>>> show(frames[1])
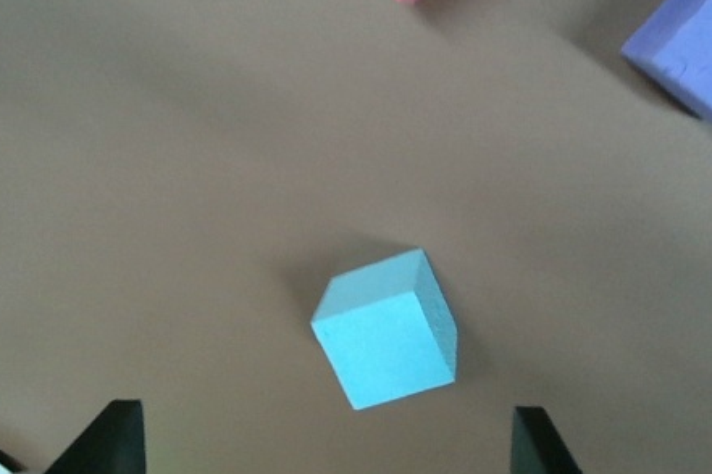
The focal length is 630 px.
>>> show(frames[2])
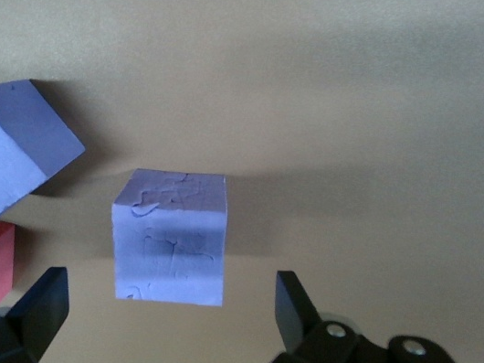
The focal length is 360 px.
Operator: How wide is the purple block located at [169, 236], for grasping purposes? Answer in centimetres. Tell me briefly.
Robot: Looks like 6.2 cm.
